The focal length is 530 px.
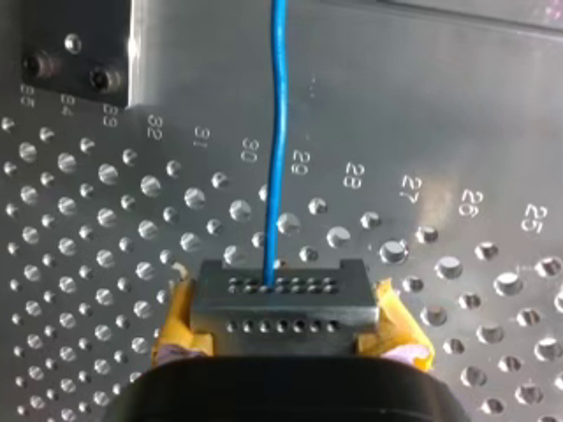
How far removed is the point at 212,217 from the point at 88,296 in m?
0.080

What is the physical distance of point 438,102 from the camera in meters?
0.172

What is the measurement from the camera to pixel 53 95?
0.216m

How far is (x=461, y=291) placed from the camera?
0.621 feet

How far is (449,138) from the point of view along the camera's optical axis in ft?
0.572

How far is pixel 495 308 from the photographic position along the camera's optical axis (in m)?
0.188

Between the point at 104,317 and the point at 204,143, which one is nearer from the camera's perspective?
the point at 204,143

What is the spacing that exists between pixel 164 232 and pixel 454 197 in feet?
0.381

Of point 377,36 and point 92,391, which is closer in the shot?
point 377,36

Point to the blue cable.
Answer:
(277, 132)

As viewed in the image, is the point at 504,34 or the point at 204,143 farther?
the point at 204,143

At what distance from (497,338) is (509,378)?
17mm

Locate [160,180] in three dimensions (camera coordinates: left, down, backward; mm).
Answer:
(49, -12, -214)

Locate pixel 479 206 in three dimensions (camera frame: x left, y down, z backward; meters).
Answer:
(-0.066, -0.001, -0.178)

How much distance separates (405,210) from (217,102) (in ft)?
0.257

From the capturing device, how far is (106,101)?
0.667 feet

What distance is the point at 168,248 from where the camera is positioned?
0.733 ft

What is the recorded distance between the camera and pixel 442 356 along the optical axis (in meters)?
0.199
